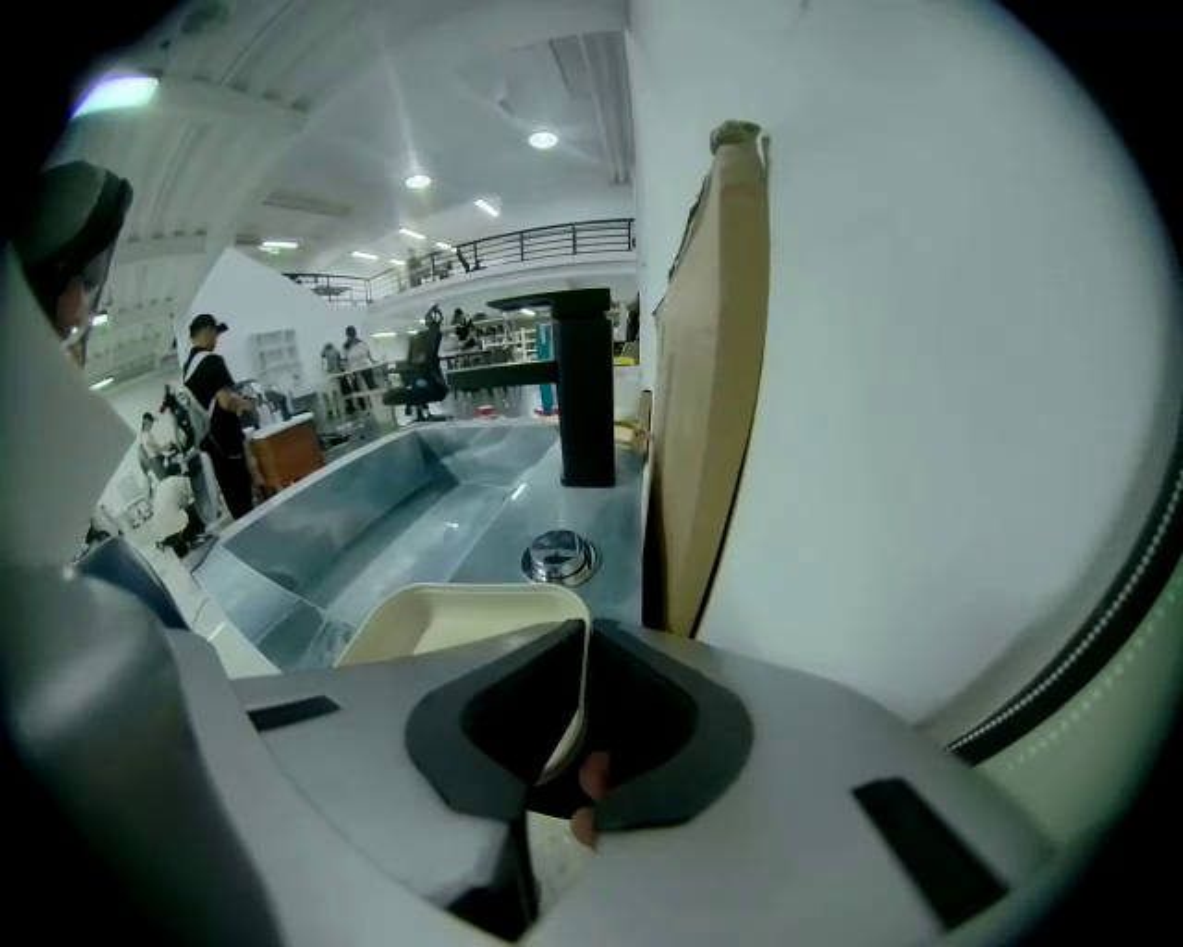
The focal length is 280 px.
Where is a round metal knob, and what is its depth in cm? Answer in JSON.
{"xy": [557, 553], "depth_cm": 17.7}
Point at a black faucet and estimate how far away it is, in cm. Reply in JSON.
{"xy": [583, 387], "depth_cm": 22.3}
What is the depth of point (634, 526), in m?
0.216
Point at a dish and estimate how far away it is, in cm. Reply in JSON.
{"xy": [463, 622], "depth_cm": 15.5}
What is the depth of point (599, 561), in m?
0.185
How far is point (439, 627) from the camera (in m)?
0.153
